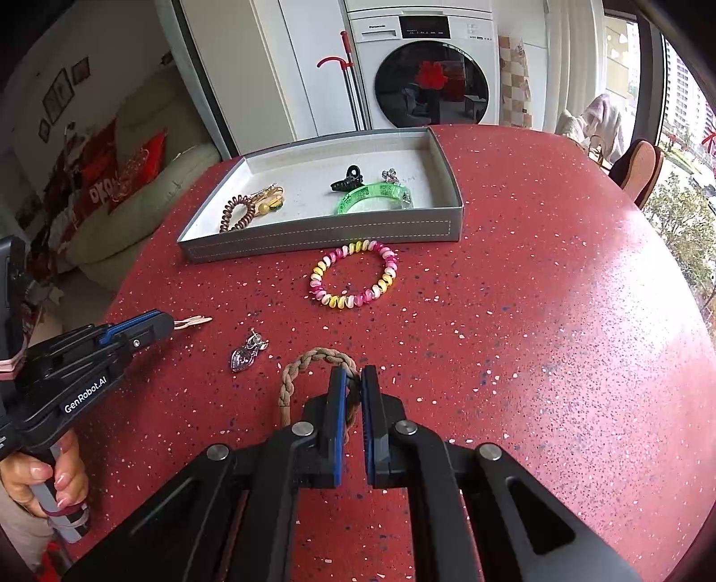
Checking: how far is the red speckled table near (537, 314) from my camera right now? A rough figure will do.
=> around 169 mm
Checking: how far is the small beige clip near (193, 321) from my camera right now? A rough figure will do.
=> around 217 mm
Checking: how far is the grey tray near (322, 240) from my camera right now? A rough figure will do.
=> around 238 mm
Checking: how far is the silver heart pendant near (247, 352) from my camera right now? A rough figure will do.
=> around 194 mm
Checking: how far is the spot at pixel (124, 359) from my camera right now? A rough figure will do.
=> around 120 mm
